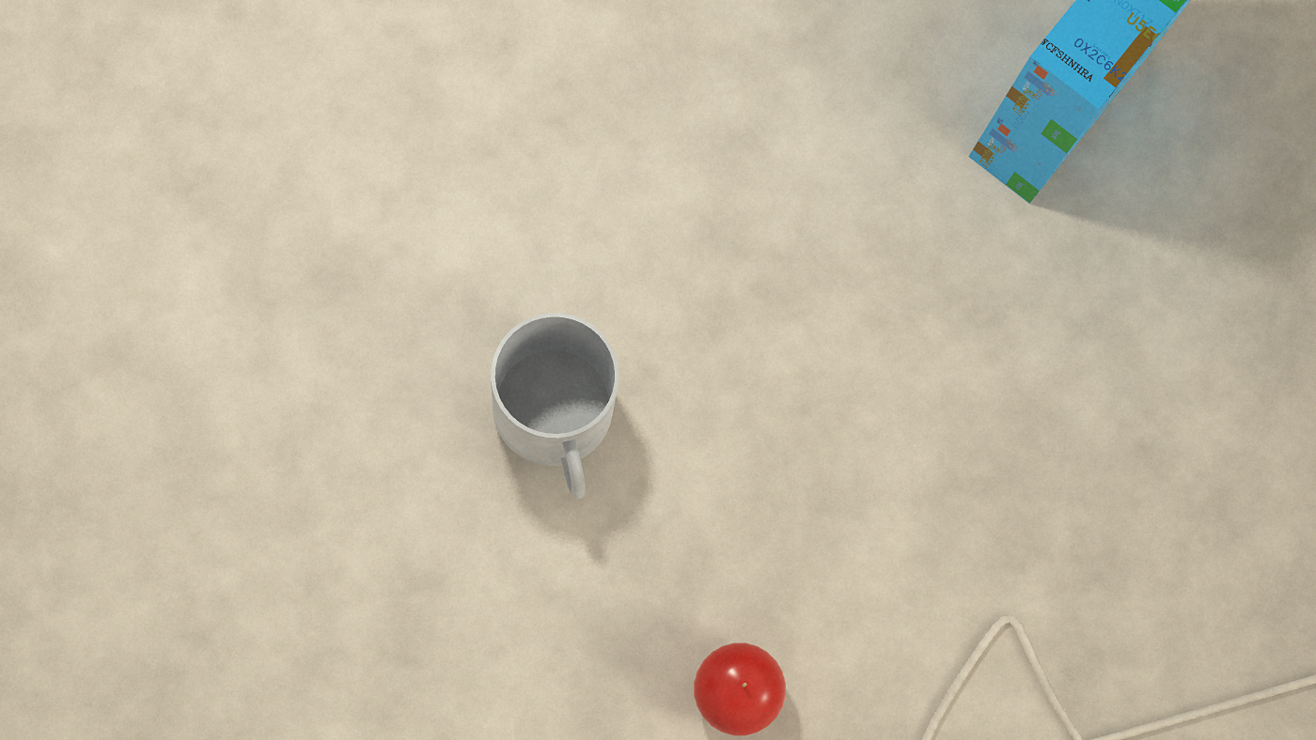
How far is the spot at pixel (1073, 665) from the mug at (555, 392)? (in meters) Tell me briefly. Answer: Roughly 0.44 m in a straight line.
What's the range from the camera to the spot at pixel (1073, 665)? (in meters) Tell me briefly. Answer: 1.78 m, roughly.
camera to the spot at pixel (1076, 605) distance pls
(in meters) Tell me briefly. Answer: 1.79 m from the camera.
